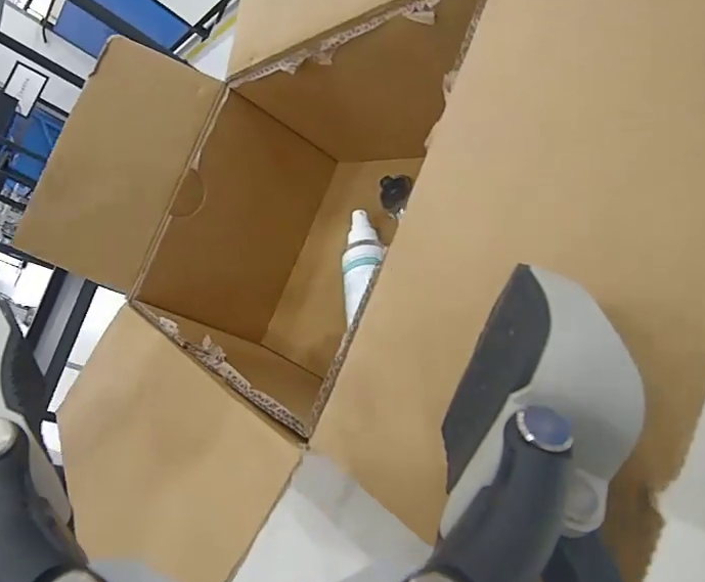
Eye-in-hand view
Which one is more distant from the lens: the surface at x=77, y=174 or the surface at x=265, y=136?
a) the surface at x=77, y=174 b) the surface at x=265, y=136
b
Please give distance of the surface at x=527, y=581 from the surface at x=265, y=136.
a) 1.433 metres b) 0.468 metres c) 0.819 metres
b
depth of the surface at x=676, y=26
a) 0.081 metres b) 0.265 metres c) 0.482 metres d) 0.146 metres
d
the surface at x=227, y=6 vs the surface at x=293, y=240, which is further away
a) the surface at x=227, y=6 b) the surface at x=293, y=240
a
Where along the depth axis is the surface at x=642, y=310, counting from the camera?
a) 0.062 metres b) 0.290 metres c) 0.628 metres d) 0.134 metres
d
